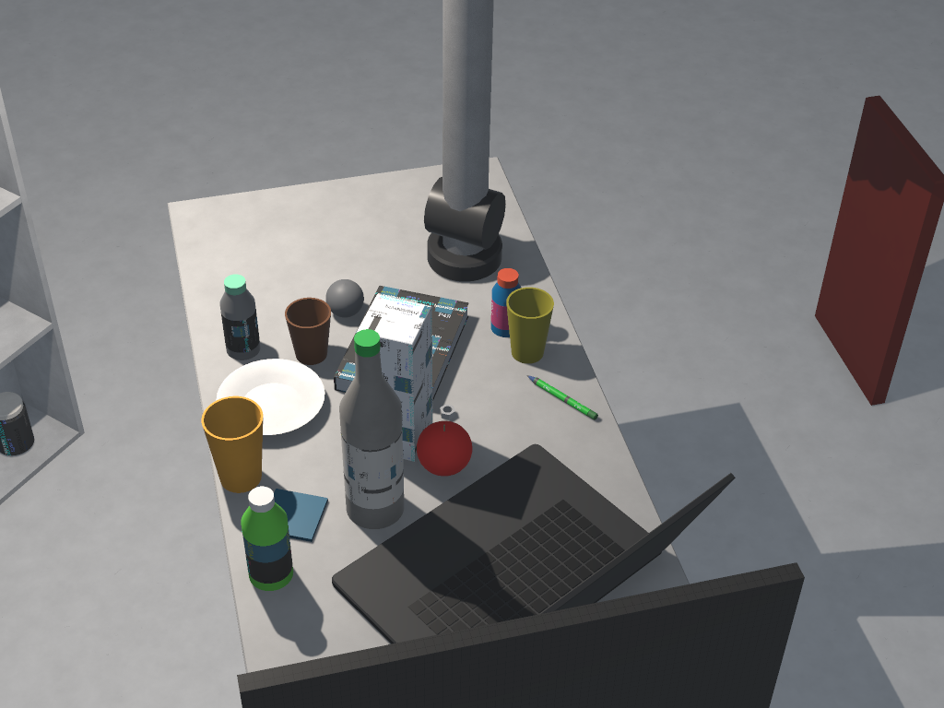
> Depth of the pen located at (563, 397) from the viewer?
about 6.7 ft
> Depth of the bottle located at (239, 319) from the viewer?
about 6.8 ft
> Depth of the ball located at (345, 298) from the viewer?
about 7.0 ft
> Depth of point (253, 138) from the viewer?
about 13.1 ft
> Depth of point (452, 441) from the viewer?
about 6.3 ft
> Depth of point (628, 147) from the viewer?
about 13.1 ft
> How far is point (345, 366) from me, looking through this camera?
about 6.8 ft
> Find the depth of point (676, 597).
about 4.8 ft
